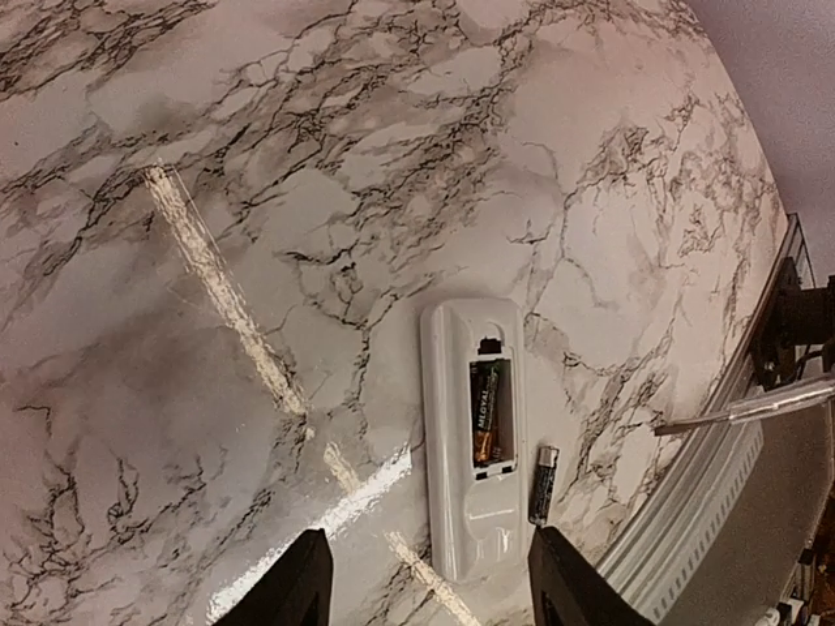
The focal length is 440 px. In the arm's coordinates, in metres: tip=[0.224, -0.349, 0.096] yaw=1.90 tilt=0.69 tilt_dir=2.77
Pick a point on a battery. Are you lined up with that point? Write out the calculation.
Battery: pixel (549, 455)
Going straight down, the gripper lands at: (330, 468)
Error right in the picture ≈ 0.111 m
Error up in the picture ≈ -0.006 m (measured in the arm's xy plane; from this camera angle, the point appears above the landing spot)
Picture right, in the arm's axes = (cos(yaw), sin(yaw)) = (cos(1.90), sin(1.90)) = (-0.323, 0.946)
Picture up, in the arm's axes = (-sin(yaw), cos(yaw)) = (-0.946, -0.323)
Move = error right · picture right + error up · picture up = 0.111 · (-0.323, 0.946) + (-0.006) · (-0.946, -0.323) = (-0.030, 0.107) m
Goal = tip + move = (0.224, -0.349) + (-0.030, 0.107) = (0.194, -0.242) m
Length of the move = √((-0.030)² + 0.107²) = 0.111 m
Lined up (within 0.02 m)? 0.111 ≥ 0.02, so no
